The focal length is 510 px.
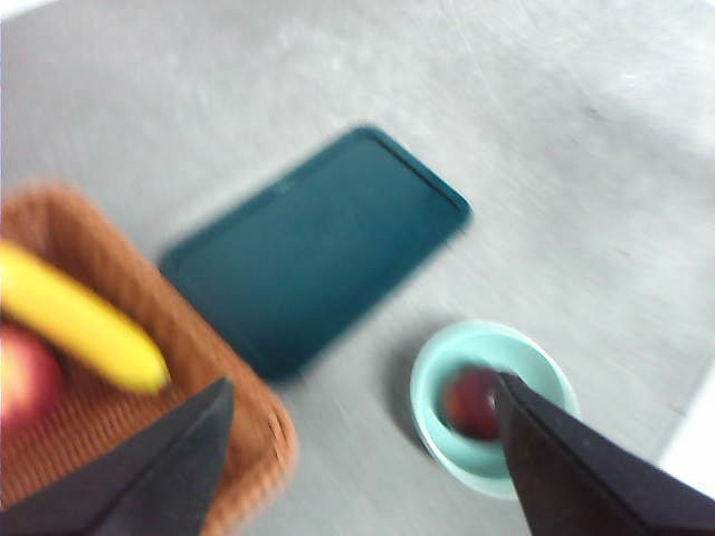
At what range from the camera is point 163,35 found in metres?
0.569

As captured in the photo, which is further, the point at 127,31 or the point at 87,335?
the point at 127,31

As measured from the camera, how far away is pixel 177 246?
17.36 inches

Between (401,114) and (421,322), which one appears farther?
(401,114)

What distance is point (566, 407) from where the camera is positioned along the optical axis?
1.259ft

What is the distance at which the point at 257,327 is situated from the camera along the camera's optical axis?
419 mm

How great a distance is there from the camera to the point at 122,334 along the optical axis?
1.156 feet

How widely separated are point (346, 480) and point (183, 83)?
429 mm

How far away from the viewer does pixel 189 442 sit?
97 mm

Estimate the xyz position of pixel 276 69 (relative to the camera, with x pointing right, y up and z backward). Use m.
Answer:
(-0.100, 0.223, -0.569)

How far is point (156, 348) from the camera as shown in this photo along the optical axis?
1.240 ft

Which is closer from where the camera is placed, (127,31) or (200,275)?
(200,275)

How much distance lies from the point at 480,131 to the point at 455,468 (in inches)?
14.38

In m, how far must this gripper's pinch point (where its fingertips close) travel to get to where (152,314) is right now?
0.285

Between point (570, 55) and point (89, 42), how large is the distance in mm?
572

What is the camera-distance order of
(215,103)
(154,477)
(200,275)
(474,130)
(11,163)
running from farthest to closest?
(474,130) → (215,103) → (11,163) → (200,275) → (154,477)

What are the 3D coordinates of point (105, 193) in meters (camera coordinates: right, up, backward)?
(-0.236, 0.068, -0.462)

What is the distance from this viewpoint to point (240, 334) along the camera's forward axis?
0.414 m

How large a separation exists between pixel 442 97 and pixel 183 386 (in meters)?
0.420

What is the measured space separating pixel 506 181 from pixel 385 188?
13.4cm

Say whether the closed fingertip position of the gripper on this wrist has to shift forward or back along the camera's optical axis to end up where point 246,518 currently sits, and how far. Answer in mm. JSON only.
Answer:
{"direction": "forward", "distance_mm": 235}

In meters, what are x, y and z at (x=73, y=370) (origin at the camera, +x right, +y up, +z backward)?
(-0.215, -0.075, -0.375)

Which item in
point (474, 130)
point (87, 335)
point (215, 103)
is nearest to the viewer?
point (87, 335)

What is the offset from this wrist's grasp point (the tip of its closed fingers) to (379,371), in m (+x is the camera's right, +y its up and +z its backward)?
(0.010, -0.056, -0.300)

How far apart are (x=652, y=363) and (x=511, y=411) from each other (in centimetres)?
42.7

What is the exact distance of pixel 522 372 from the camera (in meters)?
0.412

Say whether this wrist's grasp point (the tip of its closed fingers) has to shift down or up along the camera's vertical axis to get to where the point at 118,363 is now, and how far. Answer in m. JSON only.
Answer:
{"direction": "down", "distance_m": 0.034}
